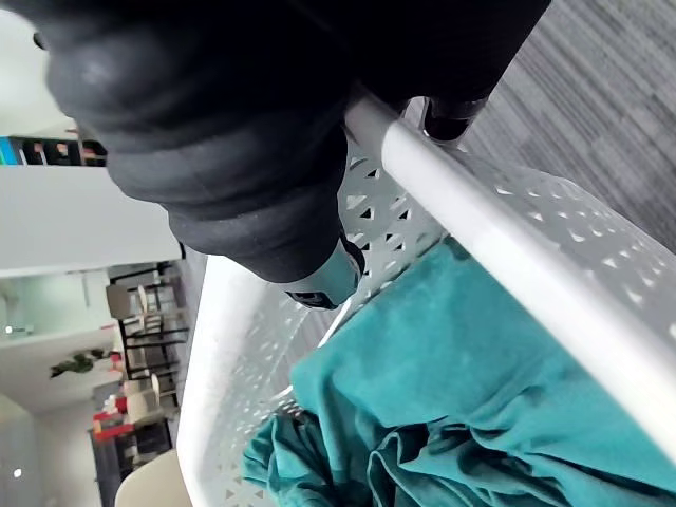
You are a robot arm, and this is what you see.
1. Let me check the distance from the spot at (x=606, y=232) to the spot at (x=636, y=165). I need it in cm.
58.1 centimetres
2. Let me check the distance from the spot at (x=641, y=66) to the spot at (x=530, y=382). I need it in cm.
66.0 centimetres
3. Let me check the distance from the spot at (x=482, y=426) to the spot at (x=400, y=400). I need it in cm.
3.6 centimetres
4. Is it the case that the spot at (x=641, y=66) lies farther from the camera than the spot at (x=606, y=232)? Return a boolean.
true
